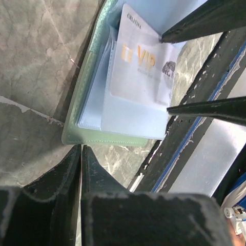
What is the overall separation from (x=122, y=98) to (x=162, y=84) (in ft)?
0.158

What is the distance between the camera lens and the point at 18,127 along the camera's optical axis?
119 millimetres

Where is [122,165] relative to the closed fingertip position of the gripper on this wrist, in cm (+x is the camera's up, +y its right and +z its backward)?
(-2.5, 2.7, -8.1)

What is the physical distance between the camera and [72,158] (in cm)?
11.0

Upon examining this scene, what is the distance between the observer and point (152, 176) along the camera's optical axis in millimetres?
294

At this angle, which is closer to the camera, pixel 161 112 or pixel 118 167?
pixel 161 112

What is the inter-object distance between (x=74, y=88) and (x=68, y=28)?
3.6cm

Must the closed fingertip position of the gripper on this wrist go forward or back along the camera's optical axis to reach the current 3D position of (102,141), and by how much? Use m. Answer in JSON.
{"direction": "forward", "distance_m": 0.032}

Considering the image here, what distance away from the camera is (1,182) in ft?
0.412

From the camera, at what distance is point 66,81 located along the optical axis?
0.130 m

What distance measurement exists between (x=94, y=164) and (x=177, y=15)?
13.2 cm

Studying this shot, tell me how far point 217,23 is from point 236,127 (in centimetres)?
42.2

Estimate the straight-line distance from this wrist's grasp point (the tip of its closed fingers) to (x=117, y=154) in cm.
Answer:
6.9

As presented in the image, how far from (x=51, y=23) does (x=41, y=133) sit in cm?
6.4

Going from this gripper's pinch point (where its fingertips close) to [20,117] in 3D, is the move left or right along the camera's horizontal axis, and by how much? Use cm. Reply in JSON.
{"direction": "left", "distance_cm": 3.0}

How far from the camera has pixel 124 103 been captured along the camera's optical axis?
0.159 metres

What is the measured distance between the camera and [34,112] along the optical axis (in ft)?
0.402

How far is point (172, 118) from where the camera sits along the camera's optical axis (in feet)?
0.864

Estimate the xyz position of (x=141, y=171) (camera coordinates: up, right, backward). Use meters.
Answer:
(-0.058, 0.021, -0.268)

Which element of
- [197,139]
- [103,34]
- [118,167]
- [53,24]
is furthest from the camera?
[197,139]

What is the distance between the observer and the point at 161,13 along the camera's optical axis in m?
0.159

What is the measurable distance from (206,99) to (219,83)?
0.028 meters

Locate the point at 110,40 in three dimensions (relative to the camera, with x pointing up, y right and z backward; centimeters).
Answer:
(5.0, -0.8, -13.4)

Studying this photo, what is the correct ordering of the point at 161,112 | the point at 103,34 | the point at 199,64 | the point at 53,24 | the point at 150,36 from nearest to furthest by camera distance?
1. the point at 53,24
2. the point at 103,34
3. the point at 150,36
4. the point at 161,112
5. the point at 199,64

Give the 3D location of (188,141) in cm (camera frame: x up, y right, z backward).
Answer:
(-2.6, 9.0, -32.3)

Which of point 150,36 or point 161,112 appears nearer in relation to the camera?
point 150,36

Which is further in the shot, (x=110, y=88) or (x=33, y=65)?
(x=110, y=88)
